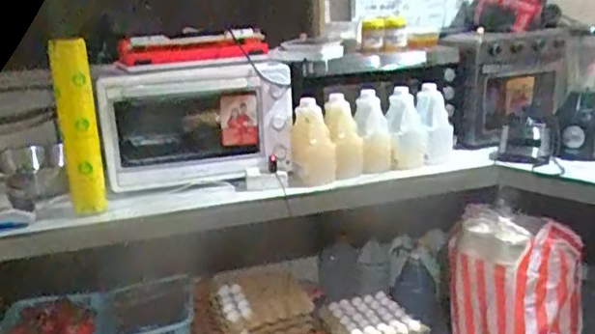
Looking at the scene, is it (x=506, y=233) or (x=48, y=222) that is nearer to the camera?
(x=48, y=222)

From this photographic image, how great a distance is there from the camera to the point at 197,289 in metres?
2.100

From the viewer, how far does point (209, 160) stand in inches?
73.77

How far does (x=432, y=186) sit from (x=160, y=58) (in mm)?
951

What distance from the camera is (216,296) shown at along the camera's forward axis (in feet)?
6.656

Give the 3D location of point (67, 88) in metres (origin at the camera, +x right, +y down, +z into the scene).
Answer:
(-0.611, -0.209, 1.579)

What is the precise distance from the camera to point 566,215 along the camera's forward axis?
2.075 m

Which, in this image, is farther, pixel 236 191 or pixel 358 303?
pixel 358 303

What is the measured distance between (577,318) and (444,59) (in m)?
0.938

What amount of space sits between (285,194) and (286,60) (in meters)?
0.442

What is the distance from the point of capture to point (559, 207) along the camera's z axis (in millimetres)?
2080

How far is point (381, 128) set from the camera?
1919mm

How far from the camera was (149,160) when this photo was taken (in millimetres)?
1959

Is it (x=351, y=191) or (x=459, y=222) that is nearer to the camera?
(x=351, y=191)

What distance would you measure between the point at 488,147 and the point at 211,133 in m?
0.945

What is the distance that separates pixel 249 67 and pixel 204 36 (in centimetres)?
21.3

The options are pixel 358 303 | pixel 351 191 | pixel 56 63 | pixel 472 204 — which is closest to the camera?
pixel 56 63

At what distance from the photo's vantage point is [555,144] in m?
1.876

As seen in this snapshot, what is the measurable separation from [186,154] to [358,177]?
56.2 cm

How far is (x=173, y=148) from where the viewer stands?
1923 millimetres

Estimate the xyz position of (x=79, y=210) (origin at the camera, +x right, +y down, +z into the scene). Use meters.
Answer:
(-0.608, 0.123, 1.662)

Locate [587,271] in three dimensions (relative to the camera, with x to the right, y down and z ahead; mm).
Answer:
(1154, 417, 2366)

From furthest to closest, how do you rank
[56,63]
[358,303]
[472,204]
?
1. [358,303]
2. [472,204]
3. [56,63]
